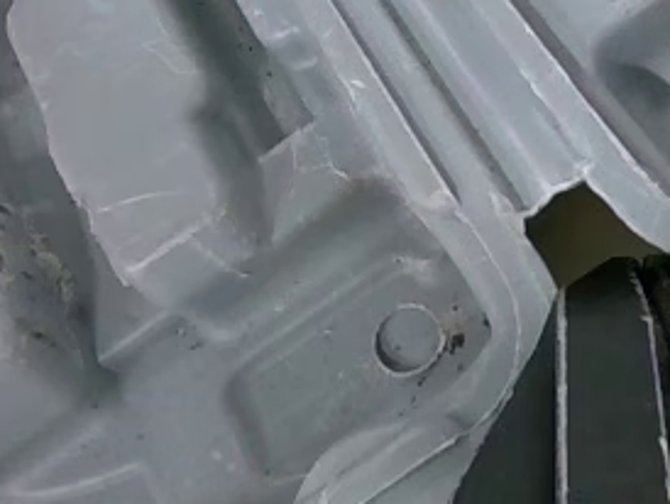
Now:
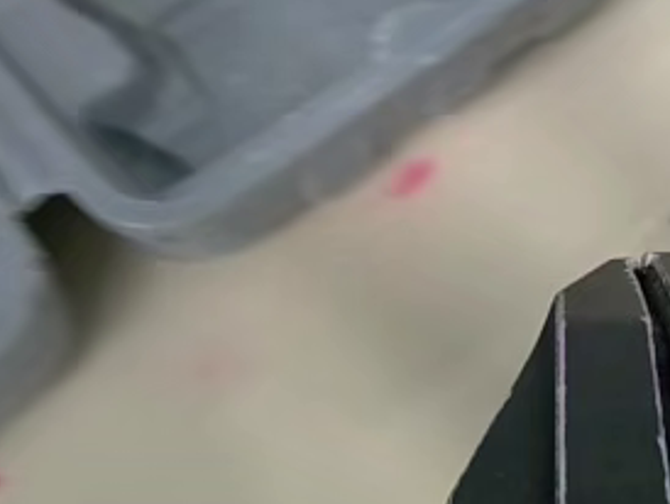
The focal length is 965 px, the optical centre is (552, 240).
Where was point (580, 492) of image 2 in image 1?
on the gripper
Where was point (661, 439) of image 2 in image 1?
on the gripper
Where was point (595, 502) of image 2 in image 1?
on the gripper
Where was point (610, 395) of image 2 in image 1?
on the gripper
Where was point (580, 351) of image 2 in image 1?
on the gripper
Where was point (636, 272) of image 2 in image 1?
on the gripper
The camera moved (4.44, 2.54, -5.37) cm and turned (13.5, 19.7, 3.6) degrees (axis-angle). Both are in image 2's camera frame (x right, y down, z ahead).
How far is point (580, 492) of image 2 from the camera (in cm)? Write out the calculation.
Match in image 1: it moves with the camera, so can't triangulate
Depth by eye ≈ 6.2 cm
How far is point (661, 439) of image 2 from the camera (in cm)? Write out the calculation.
Match in image 1: it moves with the camera, so can't triangulate
Depth by eye ≈ 6.5 cm
